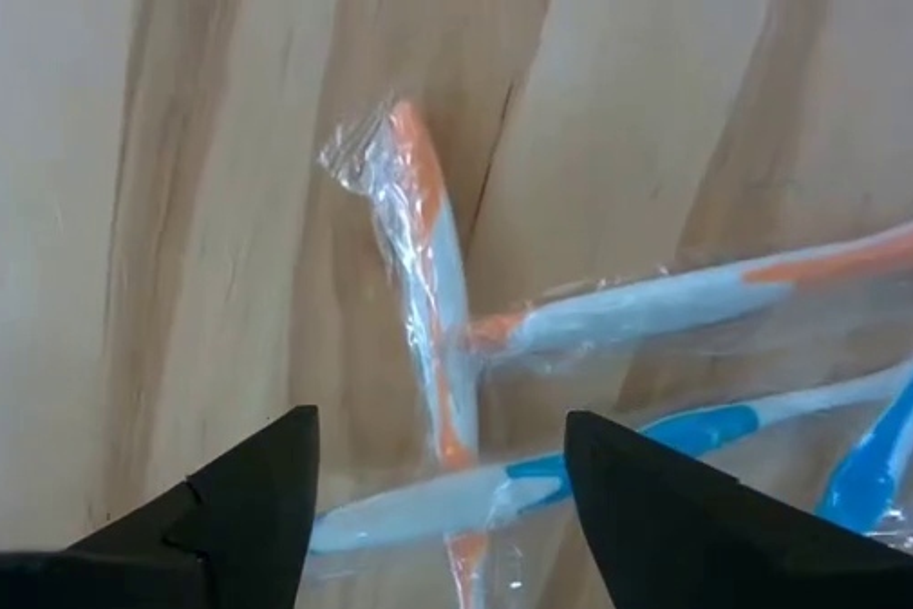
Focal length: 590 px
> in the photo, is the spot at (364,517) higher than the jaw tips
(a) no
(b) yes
(a)
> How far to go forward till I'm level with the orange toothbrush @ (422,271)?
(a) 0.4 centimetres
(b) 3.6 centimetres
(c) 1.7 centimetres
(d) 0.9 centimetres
(b)
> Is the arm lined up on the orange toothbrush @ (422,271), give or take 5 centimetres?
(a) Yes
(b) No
(a)
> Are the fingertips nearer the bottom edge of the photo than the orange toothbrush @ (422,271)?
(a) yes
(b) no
(a)
